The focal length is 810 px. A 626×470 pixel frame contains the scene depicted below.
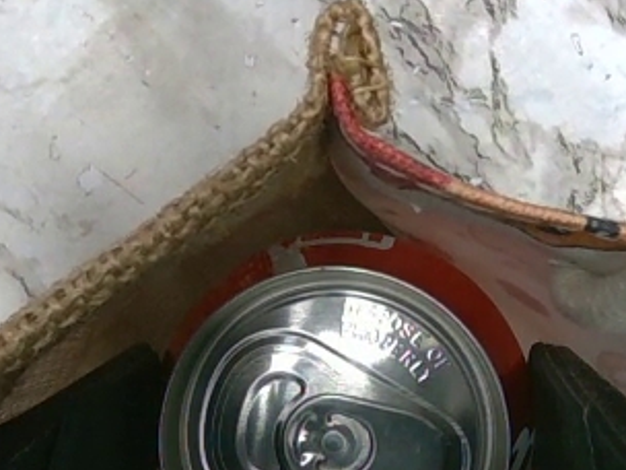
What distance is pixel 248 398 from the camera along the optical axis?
123 mm

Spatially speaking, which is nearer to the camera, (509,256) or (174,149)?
(509,256)

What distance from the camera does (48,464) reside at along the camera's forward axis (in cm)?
9.6

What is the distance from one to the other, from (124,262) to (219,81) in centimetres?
15.9

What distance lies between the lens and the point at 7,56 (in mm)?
247

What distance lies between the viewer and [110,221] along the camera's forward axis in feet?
0.803

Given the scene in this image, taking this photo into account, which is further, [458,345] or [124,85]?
[124,85]

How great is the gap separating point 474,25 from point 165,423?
0.157 meters

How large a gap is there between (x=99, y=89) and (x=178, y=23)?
0.030 metres

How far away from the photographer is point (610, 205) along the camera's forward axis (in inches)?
9.07

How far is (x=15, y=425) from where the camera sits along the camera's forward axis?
105 mm

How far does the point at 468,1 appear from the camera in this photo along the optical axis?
0.766 feet

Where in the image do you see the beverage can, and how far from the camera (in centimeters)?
(334, 442), 12.1 centimeters

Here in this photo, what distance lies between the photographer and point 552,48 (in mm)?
231

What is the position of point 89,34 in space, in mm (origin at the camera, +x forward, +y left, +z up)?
(245, 65, 59)

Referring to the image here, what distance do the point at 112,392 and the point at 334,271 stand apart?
0.122ft

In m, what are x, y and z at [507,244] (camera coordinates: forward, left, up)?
(0.112, -0.027, -0.001)
